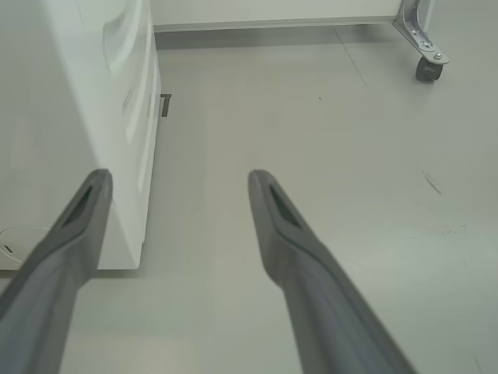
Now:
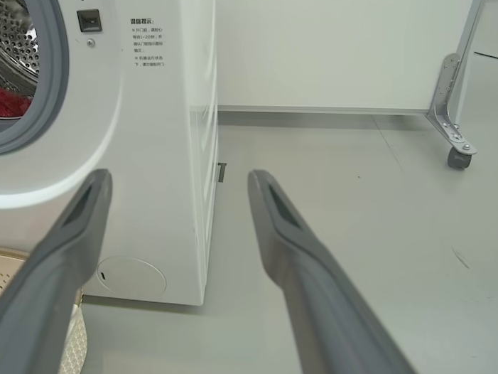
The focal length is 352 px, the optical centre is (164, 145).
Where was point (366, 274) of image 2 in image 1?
[329, 209]
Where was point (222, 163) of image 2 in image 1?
[165, 94]
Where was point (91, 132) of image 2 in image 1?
out of view
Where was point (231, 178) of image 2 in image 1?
[176, 112]
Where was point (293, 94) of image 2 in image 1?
[245, 6]
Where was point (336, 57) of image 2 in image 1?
out of view
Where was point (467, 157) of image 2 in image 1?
[438, 67]
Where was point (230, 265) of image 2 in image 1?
[174, 214]
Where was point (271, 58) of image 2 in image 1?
out of view
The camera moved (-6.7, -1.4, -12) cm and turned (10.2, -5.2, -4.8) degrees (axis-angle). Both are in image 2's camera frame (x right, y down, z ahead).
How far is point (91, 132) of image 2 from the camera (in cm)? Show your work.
In image 1: out of view, so can't triangulate
Estimated depth: about 39.2 cm
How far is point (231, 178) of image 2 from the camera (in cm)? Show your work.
In image 1: (176, 112)
Lens distortion: small
Corrected for the turn = (176, 112) rotated by (-10.2, 5.2, 4.8) degrees = (208, 177)
Parallax in x = 208 - 231 = -23 px
Pixels from centre = 208 - 164 = 44 px
Depth = (focal length * move right - pixels from centre * move ahead) / parallax = (352 * (-6.7) - 44 * (-12)) / (-23) = (-2358.4 - (-528)) / (-23) = -1830.4 / (-23) = 79.6 cm
